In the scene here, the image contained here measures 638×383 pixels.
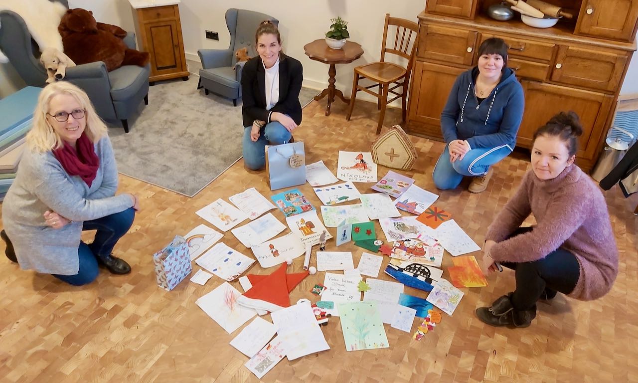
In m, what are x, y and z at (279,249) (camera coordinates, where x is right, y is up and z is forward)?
(-0.22, -0.32, 2.55)

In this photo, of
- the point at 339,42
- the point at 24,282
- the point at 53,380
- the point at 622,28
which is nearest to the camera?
the point at 53,380

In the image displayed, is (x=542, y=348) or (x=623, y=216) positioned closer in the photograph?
(x=542, y=348)

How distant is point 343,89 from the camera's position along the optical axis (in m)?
4.36

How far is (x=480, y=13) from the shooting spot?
11.3ft

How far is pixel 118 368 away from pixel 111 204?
0.71m

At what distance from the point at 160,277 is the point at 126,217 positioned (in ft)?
1.11

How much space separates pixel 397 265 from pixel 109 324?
1431 mm

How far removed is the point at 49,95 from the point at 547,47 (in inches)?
115

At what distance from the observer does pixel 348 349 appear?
204 centimetres

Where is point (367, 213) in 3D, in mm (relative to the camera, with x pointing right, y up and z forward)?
(297, -136, 2842)

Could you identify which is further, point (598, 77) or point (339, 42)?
point (339, 42)

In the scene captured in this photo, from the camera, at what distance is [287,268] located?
2.44 metres

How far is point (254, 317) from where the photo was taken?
2.17m

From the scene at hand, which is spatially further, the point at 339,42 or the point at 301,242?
the point at 339,42

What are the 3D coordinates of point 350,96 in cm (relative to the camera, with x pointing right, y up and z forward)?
(29, 88, 435)

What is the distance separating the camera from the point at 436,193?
121 inches

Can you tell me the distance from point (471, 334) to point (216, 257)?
134 cm

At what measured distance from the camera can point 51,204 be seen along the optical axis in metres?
1.96

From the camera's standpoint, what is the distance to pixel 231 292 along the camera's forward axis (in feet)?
7.50

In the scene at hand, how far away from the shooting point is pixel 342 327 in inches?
83.8

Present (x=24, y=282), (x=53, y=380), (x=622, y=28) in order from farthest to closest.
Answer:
1. (x=622, y=28)
2. (x=24, y=282)
3. (x=53, y=380)

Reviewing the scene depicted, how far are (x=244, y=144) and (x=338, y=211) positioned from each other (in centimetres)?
83
